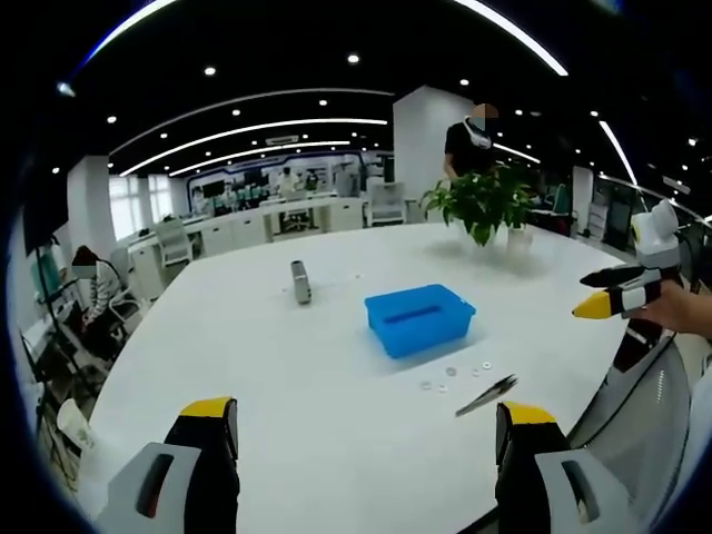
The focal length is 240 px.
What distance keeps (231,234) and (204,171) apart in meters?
4.021

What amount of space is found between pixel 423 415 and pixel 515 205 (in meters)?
0.664

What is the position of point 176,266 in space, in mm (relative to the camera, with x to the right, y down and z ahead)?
(-2326, -281, 2123)

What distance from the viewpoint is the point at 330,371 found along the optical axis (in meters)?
0.340

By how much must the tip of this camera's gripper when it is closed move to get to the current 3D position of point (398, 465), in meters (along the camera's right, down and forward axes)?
(0.029, 0.132, 0.086)

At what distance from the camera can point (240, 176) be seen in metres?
4.543

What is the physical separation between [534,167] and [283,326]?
579.3 cm

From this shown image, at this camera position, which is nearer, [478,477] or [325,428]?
[478,477]

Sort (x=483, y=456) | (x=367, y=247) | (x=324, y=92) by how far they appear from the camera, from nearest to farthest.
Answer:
1. (x=483, y=456)
2. (x=367, y=247)
3. (x=324, y=92)

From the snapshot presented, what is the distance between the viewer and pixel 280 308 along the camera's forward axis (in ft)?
1.658

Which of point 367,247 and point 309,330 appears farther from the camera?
point 367,247

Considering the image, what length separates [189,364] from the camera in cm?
33.0

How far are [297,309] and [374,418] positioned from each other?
1.030 ft

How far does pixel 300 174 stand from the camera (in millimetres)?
4892

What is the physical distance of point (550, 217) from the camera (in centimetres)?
133.3

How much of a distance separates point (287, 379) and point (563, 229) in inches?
77.36

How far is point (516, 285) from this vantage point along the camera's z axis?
57.4 cm

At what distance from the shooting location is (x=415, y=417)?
0.260 m

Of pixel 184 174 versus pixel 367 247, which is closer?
pixel 367 247

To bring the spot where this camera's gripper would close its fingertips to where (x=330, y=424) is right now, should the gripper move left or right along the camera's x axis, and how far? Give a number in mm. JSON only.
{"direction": "left", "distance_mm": 51}

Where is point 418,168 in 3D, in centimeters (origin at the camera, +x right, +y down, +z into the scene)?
(71.1, -173.2, 299.3)

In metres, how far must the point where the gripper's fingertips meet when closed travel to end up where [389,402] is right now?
0.194

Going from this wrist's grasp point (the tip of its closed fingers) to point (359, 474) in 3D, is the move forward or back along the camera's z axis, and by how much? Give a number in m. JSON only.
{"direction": "forward", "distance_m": 0.078}

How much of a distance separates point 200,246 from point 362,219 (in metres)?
2.044

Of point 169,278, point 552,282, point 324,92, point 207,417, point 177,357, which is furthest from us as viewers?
point 324,92

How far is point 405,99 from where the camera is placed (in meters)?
2.675

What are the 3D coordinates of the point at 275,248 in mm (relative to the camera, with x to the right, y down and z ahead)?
(-404, -177, 946)
